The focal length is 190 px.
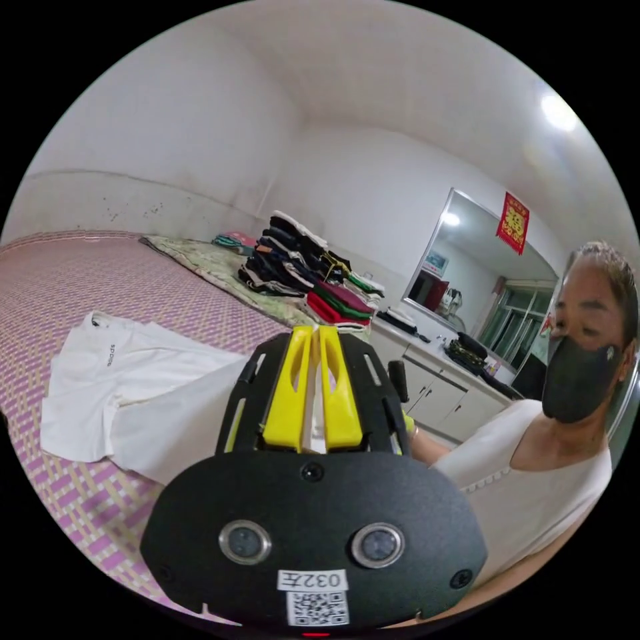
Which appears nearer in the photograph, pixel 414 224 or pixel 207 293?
pixel 207 293

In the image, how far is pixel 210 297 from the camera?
853mm

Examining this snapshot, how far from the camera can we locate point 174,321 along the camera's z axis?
0.554 m

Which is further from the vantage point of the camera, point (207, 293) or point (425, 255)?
point (425, 255)

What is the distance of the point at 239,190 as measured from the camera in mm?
1953

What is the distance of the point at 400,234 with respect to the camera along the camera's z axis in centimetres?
203.9

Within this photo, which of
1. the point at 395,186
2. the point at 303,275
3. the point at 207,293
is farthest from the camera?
the point at 395,186

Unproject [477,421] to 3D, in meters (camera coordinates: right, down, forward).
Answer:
(1.980, 1.196, 1.701)

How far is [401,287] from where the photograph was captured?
7.174ft

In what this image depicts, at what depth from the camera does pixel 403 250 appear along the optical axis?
2079mm

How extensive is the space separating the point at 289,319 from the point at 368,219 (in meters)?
1.907

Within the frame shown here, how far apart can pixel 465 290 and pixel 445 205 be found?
1133 mm

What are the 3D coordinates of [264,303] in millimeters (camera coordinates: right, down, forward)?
(-315, -130, 990)

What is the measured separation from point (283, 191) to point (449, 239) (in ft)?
7.862

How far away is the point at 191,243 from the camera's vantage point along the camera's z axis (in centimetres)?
163.2

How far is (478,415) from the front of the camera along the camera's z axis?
1.688 metres

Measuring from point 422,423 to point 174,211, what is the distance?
370.9 cm

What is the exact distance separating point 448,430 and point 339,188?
11.322 feet

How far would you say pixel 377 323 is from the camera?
184.1 centimetres

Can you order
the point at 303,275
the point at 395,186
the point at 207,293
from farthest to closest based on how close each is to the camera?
1. the point at 395,186
2. the point at 303,275
3. the point at 207,293

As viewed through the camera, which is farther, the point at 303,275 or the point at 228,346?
the point at 303,275

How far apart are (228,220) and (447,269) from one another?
296.0cm

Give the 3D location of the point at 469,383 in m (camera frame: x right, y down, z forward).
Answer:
(1.652, 0.635, 1.653)
